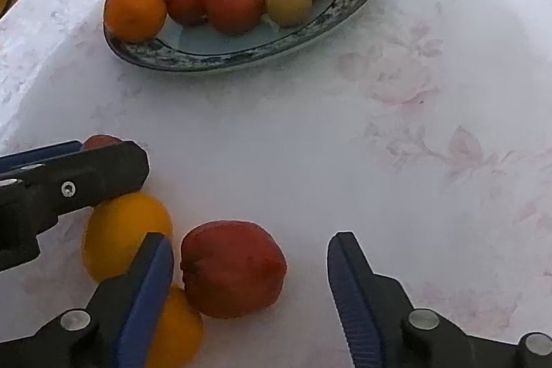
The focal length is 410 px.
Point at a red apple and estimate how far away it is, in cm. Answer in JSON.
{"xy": [235, 268], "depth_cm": 11.7}
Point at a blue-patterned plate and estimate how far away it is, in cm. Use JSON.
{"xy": [179, 51], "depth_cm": 21.8}
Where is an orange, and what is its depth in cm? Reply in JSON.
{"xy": [117, 226], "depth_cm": 13.5}
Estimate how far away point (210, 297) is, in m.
0.116
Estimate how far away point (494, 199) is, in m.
0.131
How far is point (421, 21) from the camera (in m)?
0.192
